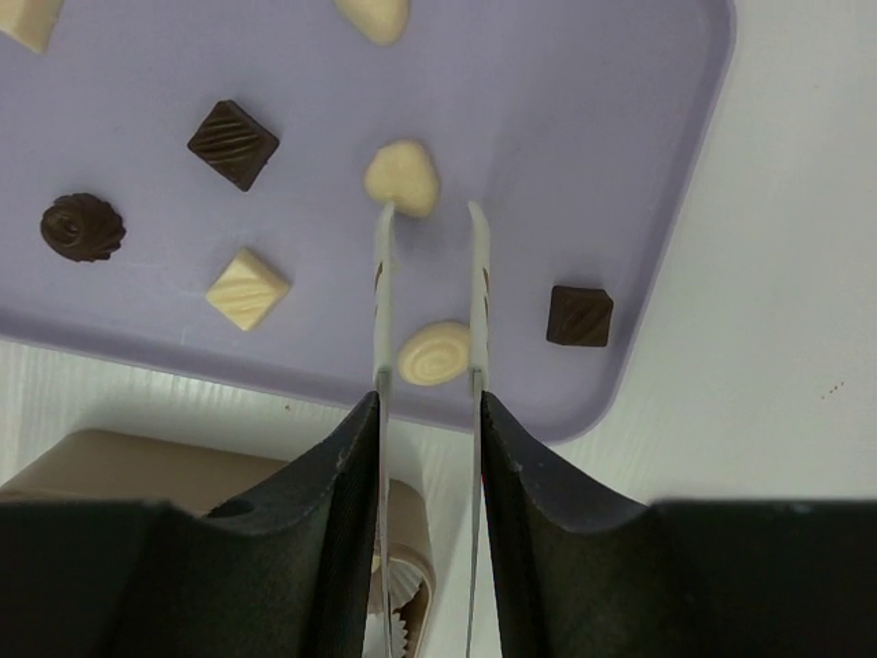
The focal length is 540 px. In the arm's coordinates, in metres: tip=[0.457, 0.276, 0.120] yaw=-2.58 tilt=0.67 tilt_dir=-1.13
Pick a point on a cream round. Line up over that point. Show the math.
Cream round: at (433, 355)
Going straight down, the gripper lands at: (409, 330)
Error right in the picture: about 0.010 m
Error up in the picture: about -0.010 m
Picture right, in the arm's axes = (cos(yaw), sin(yaw)) = (cos(-2.58), sin(-2.58)) = (-0.846, -0.533)
Picture up, in the arm's axes = (-sin(yaw), cos(yaw)) = (0.533, -0.846)
Move = error right * picture right + error up * picture up = 0.010 * (-0.846, -0.533) + (-0.010) * (0.533, -0.846) = (-0.014, 0.003) m
New position = tip + move = (0.457, 0.276) + (-0.014, 0.003) = (0.443, 0.279) m
Length of the move = sqrt((-0.014)^2 + 0.003^2) = 0.014 m
Lined up before the move (within 0.02 m)? 0.014 < 0.02, so yes
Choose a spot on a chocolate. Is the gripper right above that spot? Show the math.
Chocolate: at (248, 289)
Going straight down, the gripper lands at: (409, 330)
Error right in the picture: about -0.068 m
Error up in the picture: about 0.023 m
Picture right, in the arm's axes = (cos(yaw), sin(yaw)) = (cos(-2.58), sin(-2.58)) = (-0.846, -0.533)
Picture up, in the arm's axes = (-sin(yaw), cos(yaw)) = (0.533, -0.846)
Move = error right * picture right + error up * picture up = -0.068 * (-0.846, -0.533) + 0.023 * (0.533, -0.846) = (0.070, 0.017) m
New position = tip + move = (0.457, 0.276) + (0.070, 0.017) = (0.527, 0.293) m
Length of the move = sqrt(0.070^2 + 0.017^2) = 0.072 m
Lined up (within 0.02 m)? 0.072 >= 0.02, so no
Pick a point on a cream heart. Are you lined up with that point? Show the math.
Cream heart: at (403, 177)
Going straight down, the gripper lands at: (409, 330)
Error right in the picture: about -0.002 m
Error up in the picture: about 0.068 m
Picture right, in the arm's axes = (cos(yaw), sin(yaw)) = (cos(-2.58), sin(-2.58)) = (-0.846, -0.533)
Picture up, in the arm's axes = (-sin(yaw), cos(yaw)) = (0.533, -0.846)
Move = error right * picture right + error up * picture up = -0.002 * (-0.846, -0.533) + 0.068 * (0.533, -0.846) = (0.038, -0.056) m
New position = tip + move = (0.457, 0.276) + (0.038, -0.056) = (0.495, 0.220) m
Length of the move = sqrt(0.038^2 + (-0.056)^2) = 0.068 m
Lined up (within 0.02 m)? 0.068 >= 0.02, so no
